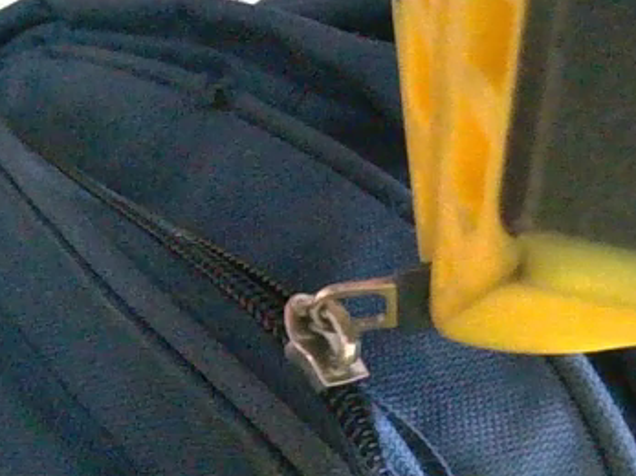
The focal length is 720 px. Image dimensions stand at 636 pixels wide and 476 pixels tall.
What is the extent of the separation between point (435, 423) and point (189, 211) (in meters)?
0.06

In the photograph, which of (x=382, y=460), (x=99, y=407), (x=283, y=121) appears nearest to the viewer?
(x=382, y=460)

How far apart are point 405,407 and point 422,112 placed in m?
0.04

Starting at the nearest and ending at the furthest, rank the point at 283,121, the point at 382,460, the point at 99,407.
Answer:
1. the point at 382,460
2. the point at 99,407
3. the point at 283,121

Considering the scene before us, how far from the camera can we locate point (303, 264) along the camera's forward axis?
12.1 cm

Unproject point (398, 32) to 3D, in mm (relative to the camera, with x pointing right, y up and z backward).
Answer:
(10, 25, -87)

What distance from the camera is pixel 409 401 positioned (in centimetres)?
10.2

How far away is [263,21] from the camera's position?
15.4 cm

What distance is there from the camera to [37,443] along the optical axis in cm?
10.9

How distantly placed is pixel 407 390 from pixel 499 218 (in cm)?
5.8

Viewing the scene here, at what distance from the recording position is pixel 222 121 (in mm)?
144

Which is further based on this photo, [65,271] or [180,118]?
[180,118]

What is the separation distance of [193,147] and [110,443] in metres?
0.06

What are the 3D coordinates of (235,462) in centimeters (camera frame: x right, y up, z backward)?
(-1.0, -2.8, -8.9)

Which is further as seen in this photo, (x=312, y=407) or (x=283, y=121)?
(x=283, y=121)

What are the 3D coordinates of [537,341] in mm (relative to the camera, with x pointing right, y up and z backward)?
(23, -11, -73)

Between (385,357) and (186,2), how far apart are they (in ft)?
0.33

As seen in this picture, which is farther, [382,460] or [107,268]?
[107,268]

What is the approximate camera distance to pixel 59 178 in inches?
4.69

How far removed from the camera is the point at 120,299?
0.336ft

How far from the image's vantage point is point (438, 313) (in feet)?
0.26

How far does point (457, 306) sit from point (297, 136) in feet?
0.24

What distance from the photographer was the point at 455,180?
65 mm
